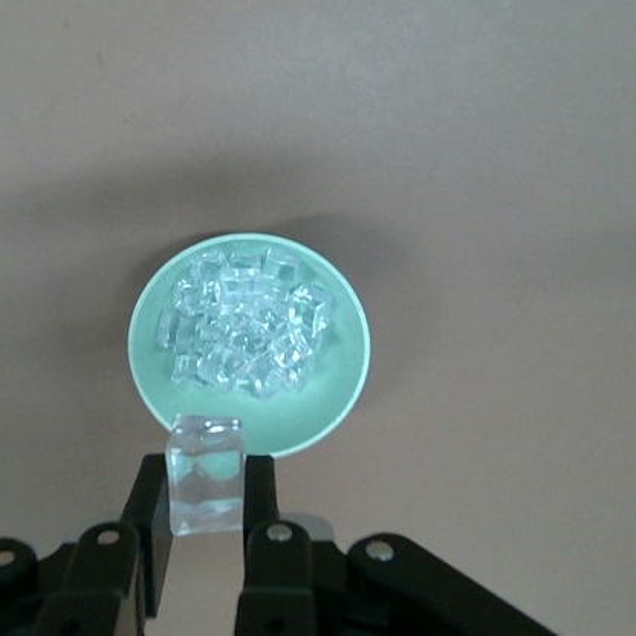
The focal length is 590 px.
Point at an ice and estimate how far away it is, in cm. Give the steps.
Location: (204, 453)
Edges: (205, 418), (205, 531)
Apparent size = 531 - 418 = 113 px
Real size ≈ 3.0 cm
Depth = focal length × real size / apparent size = 590 × 3.0 / 113 = 15.7 cm
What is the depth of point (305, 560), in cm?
10.8
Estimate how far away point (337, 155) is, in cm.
35.3
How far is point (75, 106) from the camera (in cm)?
35.1
